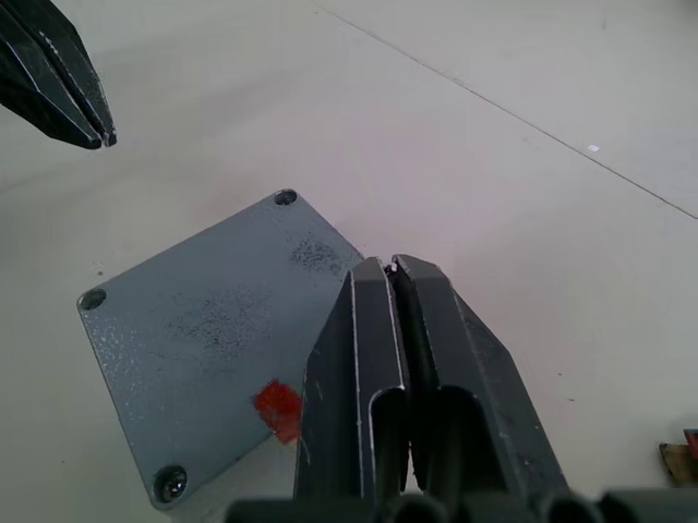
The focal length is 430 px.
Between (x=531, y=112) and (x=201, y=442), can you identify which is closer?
(x=201, y=442)

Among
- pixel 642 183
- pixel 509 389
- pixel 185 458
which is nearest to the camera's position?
pixel 509 389

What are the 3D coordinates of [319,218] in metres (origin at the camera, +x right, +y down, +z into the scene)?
(-0.010, -0.013, 0.143)

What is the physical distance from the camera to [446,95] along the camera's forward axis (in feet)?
0.95

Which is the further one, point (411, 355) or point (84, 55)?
point (84, 55)

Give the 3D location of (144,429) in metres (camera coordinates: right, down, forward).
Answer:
(-0.049, 0.041, 0.102)

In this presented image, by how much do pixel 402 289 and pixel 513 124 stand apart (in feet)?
0.73

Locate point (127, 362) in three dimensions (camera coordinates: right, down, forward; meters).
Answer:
(-0.059, 0.028, 0.113)

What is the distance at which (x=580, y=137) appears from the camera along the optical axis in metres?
0.25

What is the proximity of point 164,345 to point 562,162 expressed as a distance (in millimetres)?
224

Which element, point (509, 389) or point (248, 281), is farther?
point (248, 281)

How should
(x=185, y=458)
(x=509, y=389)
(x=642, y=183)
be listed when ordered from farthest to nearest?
(x=642, y=183)
(x=185, y=458)
(x=509, y=389)

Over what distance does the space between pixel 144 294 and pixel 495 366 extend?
0.10m

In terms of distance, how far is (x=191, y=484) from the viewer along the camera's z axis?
3.69 inches

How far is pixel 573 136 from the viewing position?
25.3 centimetres

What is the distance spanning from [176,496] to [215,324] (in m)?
0.04

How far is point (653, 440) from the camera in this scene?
144mm

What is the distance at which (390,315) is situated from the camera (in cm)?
7.0

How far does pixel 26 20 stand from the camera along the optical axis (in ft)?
0.40

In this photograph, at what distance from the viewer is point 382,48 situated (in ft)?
1.11

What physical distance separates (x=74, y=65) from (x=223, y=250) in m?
0.07

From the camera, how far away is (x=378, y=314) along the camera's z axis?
0.230ft

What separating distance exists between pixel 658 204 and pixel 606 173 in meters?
0.03
